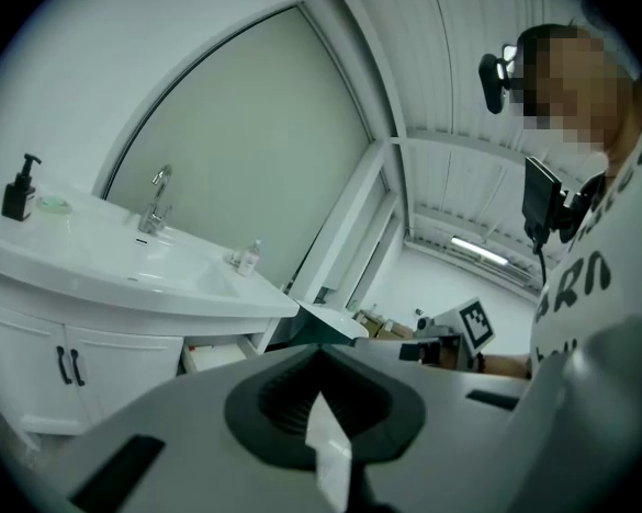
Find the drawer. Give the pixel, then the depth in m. (215, 355), 0.46 meters
